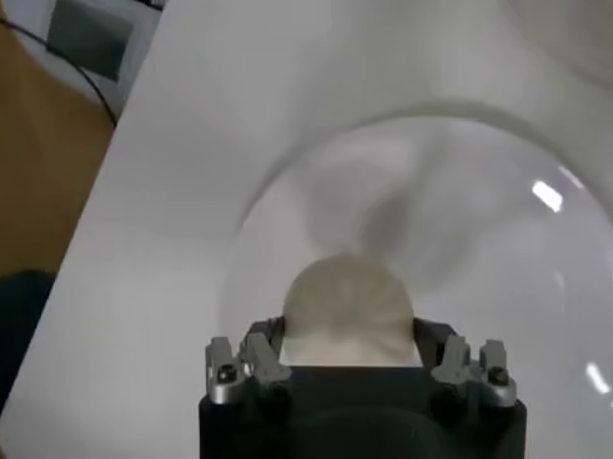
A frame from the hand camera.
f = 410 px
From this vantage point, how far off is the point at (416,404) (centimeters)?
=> 14.5
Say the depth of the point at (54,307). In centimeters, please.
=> 34.6
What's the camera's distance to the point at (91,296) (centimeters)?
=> 34.3
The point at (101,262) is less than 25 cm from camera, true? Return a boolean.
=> false
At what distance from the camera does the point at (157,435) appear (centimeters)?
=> 34.5
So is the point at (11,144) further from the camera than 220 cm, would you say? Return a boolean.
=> false
